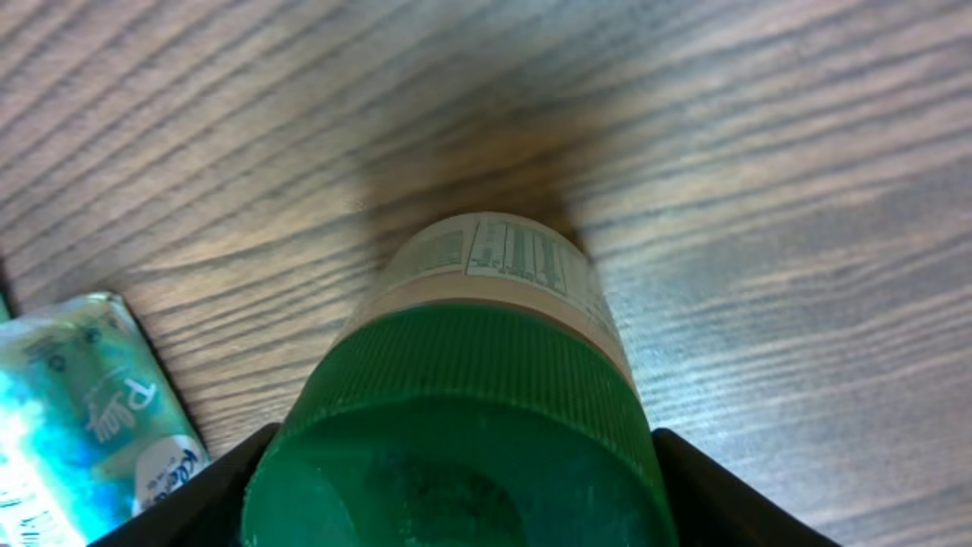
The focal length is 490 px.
three-part TCP move to the green ribbed lid at (463, 439): 0.1 in to the left, then 0.9 in up, then 0.8 in back.
the teal packet at (102, 448) L-R distance from jaws: 4.2 in to the left.
forward reach from fingertips to the teal packet at (102, 448): 1.2 in.
